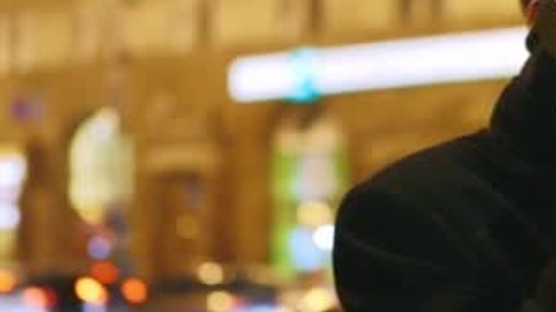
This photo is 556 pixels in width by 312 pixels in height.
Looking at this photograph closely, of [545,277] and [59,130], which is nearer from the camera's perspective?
[545,277]

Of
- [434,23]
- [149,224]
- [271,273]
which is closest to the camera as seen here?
[271,273]

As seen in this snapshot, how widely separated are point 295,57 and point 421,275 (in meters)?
36.3

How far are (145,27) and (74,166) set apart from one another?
192 inches

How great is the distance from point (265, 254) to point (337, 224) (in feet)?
123

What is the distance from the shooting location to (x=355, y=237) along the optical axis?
229 centimetres

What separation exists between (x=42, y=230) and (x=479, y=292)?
145 ft

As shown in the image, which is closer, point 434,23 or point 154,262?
point 434,23

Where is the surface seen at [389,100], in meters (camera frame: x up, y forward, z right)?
(1.18, 37.45, 2.39)

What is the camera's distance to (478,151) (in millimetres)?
2323

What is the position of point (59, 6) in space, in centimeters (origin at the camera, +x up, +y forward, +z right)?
(377, 4441, -552)

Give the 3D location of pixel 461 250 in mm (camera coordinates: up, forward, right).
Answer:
(-119, 2196, 229)

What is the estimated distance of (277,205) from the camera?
130 feet

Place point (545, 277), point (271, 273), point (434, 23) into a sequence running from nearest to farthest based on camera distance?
point (545, 277), point (271, 273), point (434, 23)

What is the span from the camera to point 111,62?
42.1 m

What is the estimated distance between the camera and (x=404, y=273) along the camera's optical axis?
2.20 m

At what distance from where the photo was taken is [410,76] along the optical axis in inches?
1441

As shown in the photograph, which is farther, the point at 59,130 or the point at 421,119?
the point at 59,130

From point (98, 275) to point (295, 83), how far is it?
6.92m

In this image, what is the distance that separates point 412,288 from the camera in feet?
7.20

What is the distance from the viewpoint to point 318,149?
39387 mm

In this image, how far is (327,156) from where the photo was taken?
39.1 meters

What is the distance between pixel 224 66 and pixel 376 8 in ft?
15.6
